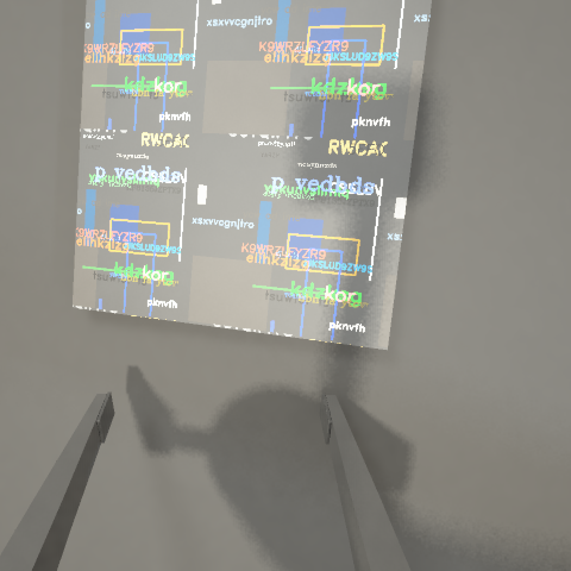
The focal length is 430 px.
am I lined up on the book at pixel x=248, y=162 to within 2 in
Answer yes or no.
no
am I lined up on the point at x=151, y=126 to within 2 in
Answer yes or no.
no
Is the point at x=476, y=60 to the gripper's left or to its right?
right
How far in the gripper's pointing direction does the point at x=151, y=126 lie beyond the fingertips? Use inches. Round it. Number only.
2
